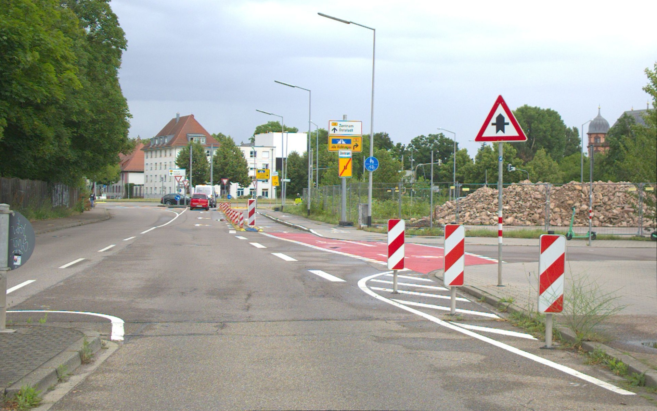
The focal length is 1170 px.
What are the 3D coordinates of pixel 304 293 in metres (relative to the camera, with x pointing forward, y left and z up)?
(17.54, 0.32, -1.37)

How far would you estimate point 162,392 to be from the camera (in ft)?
29.0

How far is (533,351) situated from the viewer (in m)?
11.4

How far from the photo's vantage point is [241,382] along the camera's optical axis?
9.34 meters

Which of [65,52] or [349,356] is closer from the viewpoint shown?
[349,356]

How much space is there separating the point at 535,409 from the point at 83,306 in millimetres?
8523

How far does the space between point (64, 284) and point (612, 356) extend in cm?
1036

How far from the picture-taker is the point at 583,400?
28.6 ft

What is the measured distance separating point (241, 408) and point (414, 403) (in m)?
1.27

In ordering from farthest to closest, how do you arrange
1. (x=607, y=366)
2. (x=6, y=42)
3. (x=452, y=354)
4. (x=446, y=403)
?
(x=6, y=42)
(x=452, y=354)
(x=607, y=366)
(x=446, y=403)

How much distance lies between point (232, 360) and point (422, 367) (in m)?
1.74

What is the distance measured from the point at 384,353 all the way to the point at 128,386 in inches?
110

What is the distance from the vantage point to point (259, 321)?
13892 mm

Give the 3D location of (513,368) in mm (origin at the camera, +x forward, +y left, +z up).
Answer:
(10235, -1637, -1448)

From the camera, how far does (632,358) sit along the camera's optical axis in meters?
10.3

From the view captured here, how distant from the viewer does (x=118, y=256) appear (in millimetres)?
26072

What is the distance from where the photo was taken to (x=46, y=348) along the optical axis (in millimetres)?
10402

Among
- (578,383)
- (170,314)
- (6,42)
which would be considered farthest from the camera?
(6,42)

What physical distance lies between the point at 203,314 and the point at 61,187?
50.9m

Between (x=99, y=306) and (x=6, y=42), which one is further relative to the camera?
(x=6, y=42)

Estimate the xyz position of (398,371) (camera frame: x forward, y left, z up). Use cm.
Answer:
(992, -61, -143)

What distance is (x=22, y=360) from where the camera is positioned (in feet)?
31.3

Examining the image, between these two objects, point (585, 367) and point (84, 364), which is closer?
point (84, 364)
